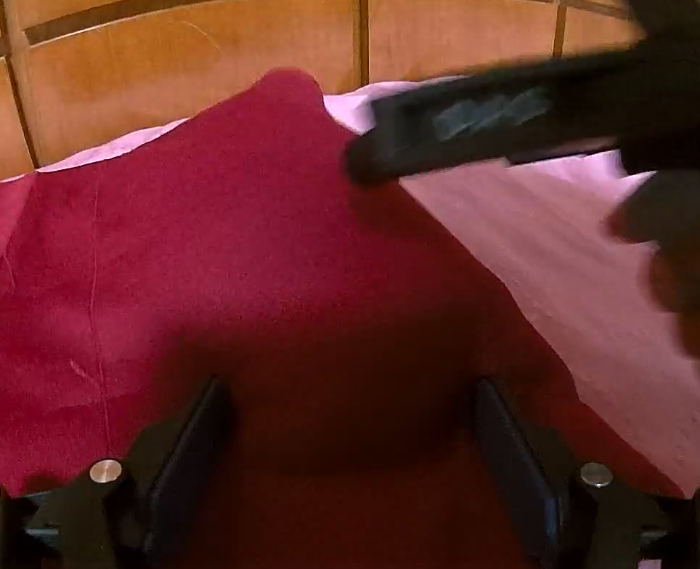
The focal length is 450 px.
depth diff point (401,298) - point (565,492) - 0.067m
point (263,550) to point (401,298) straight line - 0.082m
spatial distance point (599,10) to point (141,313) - 0.893m
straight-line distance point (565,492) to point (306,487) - 0.062m
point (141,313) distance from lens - 0.137m
